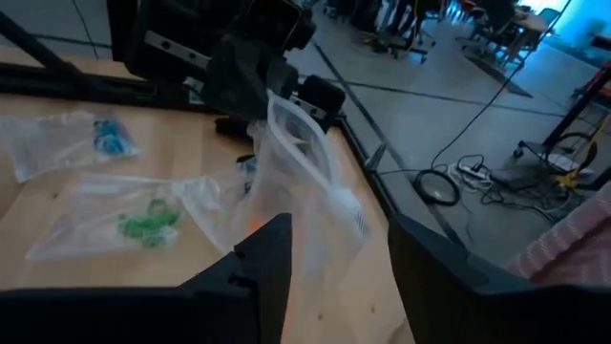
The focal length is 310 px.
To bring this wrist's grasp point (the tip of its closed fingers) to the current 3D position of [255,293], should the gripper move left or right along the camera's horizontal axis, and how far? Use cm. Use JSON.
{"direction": "left", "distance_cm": 2.1}

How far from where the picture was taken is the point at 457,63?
14.414ft

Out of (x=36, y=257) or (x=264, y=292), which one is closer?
(x=264, y=292)

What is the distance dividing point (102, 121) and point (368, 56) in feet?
11.457

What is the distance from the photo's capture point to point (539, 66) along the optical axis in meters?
4.802

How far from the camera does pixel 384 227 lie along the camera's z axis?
0.509 meters

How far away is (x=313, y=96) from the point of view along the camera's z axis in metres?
0.312

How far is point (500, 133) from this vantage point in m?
2.854

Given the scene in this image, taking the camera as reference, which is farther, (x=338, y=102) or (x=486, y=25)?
(x=486, y=25)

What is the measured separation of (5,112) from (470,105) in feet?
11.595

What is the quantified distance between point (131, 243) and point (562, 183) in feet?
7.821

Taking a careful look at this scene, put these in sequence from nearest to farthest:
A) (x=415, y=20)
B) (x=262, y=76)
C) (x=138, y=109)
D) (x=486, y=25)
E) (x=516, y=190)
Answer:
(x=262, y=76) < (x=138, y=109) < (x=516, y=190) < (x=415, y=20) < (x=486, y=25)

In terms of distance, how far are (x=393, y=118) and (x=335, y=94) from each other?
7.725ft

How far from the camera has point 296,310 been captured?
1.199 ft

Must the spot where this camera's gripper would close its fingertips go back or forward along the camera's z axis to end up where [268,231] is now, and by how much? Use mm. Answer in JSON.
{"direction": "back", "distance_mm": 21}

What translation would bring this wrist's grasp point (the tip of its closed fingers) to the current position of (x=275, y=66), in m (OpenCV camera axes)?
(-0.039, -0.109, 0.154)

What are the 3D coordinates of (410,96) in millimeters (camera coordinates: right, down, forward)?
(989, -745, 2997)

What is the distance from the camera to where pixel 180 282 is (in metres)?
0.353

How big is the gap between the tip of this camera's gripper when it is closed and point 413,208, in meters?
1.715

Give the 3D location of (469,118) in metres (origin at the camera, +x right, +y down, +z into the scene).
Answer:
(1.533, -0.527, 2.952)

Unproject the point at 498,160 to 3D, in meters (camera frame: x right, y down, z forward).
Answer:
(1.487, -0.103, 2.414)

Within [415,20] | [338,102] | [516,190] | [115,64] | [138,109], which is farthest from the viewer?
[415,20]

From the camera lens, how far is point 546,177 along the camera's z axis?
2.179m

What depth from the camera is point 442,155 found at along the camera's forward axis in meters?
2.259

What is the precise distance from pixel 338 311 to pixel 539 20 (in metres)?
5.721

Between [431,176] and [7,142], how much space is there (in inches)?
77.04

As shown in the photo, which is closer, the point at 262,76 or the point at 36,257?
the point at 262,76
